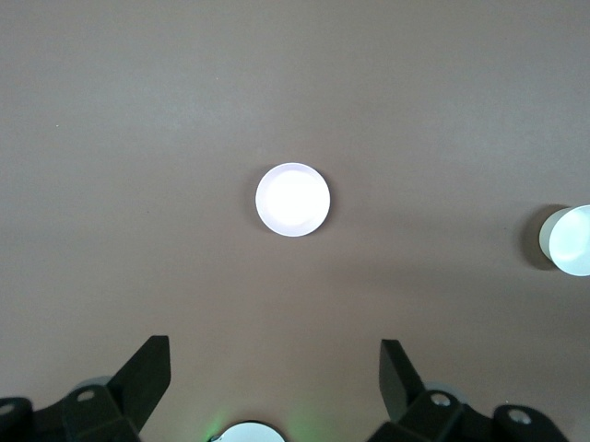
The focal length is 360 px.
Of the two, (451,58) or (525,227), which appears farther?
(525,227)

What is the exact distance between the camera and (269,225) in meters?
0.59

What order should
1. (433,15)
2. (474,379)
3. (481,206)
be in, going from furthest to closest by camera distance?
1. (474,379)
2. (481,206)
3. (433,15)

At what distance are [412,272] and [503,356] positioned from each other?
0.24 m

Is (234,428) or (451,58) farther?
(234,428)

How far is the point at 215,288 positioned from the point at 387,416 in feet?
1.36

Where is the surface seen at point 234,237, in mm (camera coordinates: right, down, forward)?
(-112, 21, 631)

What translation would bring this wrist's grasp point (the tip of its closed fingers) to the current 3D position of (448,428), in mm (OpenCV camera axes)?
(50, -8, -70)

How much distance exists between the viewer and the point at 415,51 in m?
0.57

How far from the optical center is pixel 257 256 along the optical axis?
636 mm

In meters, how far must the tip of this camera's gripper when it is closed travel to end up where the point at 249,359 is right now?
0.54

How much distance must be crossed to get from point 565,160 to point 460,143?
0.595 feet

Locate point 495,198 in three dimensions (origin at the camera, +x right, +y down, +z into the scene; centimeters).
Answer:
(34.0, -4.6, 61.0)

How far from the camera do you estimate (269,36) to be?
574 millimetres

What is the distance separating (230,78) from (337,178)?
24.3 cm

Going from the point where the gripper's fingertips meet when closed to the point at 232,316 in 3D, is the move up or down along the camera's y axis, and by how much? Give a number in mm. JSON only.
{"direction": "down", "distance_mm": 105}

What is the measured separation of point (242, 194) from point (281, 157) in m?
0.09

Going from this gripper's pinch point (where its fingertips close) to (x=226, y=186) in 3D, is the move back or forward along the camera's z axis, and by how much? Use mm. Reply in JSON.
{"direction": "forward", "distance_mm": 453}

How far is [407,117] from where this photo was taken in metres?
0.59

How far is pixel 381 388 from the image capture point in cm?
15.5

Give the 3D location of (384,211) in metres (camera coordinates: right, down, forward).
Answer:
(0.150, -0.024, 0.619)

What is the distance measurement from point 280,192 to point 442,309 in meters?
0.36

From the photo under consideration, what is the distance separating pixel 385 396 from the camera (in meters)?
0.14

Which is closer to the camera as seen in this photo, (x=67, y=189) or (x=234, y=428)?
(x=67, y=189)

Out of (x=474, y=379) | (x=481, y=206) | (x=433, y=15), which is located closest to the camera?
(x=433, y=15)

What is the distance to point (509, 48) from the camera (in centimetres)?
57.0

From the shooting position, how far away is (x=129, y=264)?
2.109 ft
